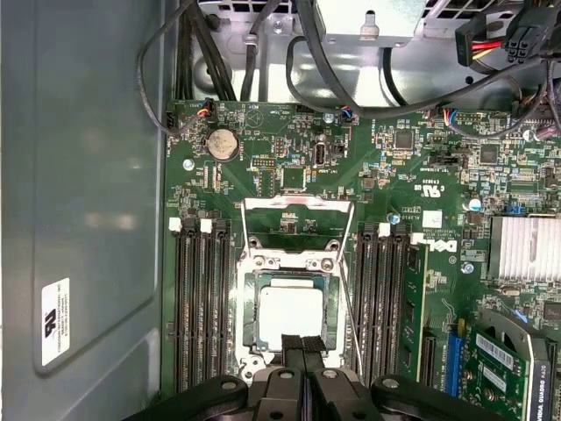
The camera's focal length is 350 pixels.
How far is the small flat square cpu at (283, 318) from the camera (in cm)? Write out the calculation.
Physical size: about 4.3 cm
Endpoints: (257, 318), (321, 320)
Apparent size = sqrt((321 - 257)^2 + (320 - 318)^2) = 64 px
Distance from the camera = focal length * physical size / apparent size = 350 * 4.3 / 64 = 23.5 cm
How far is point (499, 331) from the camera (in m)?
0.195
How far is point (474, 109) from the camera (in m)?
0.246
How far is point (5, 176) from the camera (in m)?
0.105
